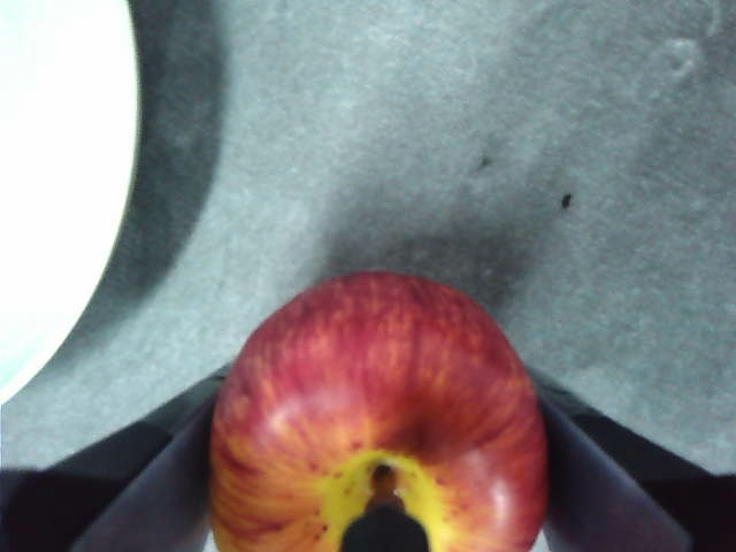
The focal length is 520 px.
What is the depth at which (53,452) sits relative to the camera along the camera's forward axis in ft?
0.543

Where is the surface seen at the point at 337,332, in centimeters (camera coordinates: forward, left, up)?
(8.9, 0.7, -1.0)

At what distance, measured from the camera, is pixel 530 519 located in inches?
3.61

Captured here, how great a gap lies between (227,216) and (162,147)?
2.7 cm

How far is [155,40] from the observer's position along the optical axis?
148mm

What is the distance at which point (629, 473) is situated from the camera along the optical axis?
0.273 feet

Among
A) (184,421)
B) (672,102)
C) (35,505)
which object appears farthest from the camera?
(672,102)

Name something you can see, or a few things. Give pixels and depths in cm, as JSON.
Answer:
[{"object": "apple", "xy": [380, 427], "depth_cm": 8.4}]

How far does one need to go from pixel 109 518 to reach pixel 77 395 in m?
0.102

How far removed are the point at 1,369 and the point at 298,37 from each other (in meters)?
0.124

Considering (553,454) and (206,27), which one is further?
(206,27)

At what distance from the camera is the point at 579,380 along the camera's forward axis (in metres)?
0.148

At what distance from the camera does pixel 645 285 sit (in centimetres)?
14.3

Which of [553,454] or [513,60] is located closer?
[553,454]

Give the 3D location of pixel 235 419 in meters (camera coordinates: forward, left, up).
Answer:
(0.089, 0.024, -0.025)

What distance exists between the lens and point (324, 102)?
0.474ft

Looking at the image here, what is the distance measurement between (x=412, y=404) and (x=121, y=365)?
0.113 metres

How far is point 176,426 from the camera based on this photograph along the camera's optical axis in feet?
0.314
